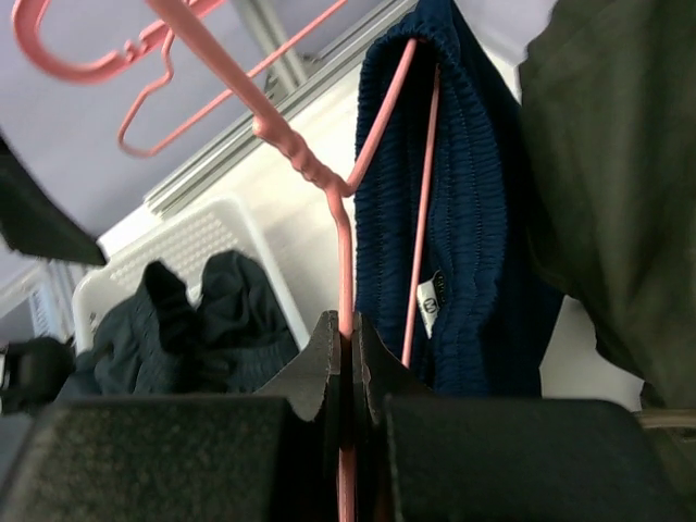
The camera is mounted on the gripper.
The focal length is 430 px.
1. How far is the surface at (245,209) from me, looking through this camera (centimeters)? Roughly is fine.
52 cm
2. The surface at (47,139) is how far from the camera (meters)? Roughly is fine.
0.59 m
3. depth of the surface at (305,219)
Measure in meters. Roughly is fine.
0.62 m
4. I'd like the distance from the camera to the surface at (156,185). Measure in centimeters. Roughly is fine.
74 cm
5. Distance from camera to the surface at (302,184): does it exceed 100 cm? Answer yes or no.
no
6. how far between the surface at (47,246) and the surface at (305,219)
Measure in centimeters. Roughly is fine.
40 cm
